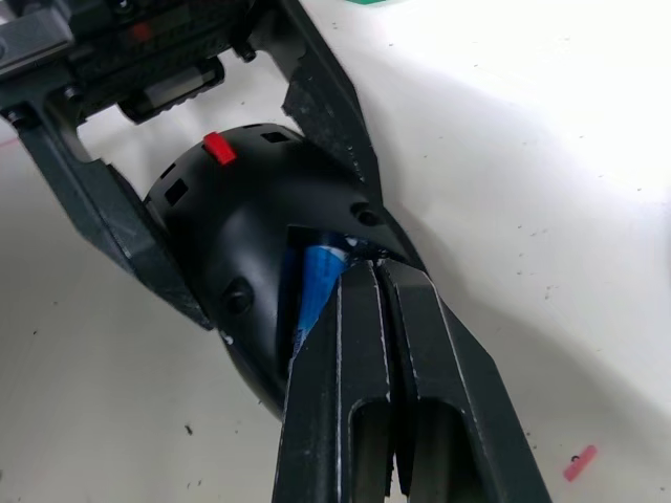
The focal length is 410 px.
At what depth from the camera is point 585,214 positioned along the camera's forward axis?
131 mm

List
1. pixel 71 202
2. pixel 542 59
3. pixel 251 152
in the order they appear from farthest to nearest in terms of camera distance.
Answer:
pixel 542 59 → pixel 251 152 → pixel 71 202

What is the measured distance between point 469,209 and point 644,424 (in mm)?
74

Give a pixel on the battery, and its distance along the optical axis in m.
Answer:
(317, 275), 0.101 m

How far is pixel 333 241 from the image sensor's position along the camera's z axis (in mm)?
104

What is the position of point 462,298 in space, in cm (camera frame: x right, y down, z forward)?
(3.7, 1.5, 12.0)

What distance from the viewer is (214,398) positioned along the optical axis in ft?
0.357

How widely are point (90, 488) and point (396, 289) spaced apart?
0.091 metres

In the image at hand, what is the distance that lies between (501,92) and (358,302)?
13.0 cm

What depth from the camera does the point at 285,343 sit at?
9.5 cm

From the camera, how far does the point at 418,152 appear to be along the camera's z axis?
0.149m

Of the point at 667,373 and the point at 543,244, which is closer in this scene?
the point at 667,373

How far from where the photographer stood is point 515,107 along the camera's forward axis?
15.8 centimetres

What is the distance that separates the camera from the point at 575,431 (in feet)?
0.327

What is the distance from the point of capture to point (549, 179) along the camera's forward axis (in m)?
0.139

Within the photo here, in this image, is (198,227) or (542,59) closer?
(198,227)

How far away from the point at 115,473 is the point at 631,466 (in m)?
0.125

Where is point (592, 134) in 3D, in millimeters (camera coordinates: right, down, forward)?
(95, -41, 148)
